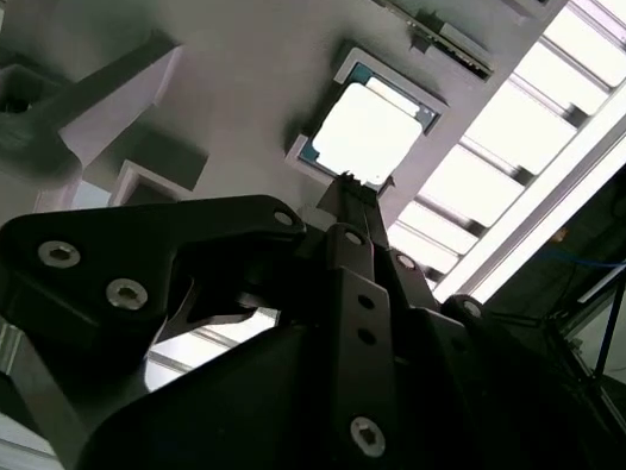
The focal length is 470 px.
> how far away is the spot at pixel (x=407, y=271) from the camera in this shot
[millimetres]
127 mm, roughly.
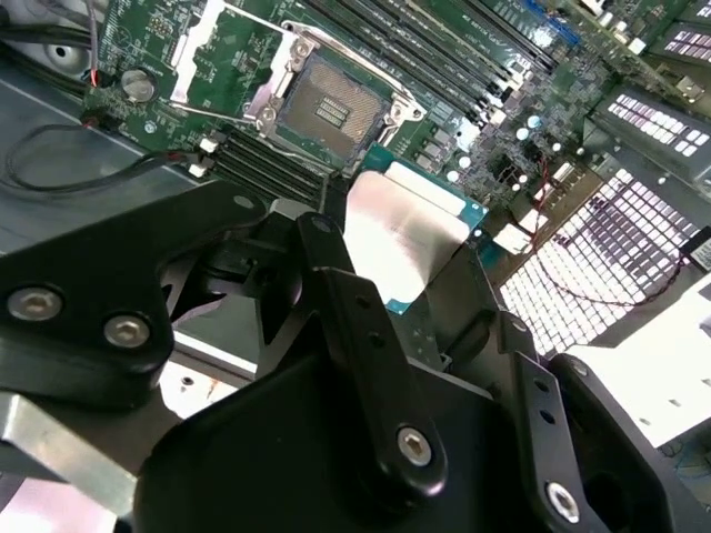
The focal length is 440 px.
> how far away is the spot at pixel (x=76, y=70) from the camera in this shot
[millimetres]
294 mm, roughly.
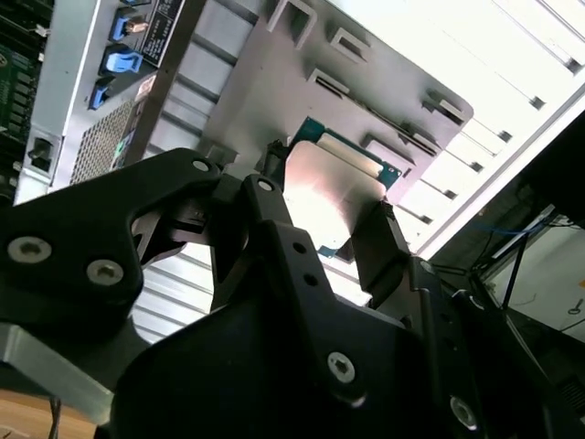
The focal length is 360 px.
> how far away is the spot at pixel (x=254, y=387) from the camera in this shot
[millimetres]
62 mm, roughly.
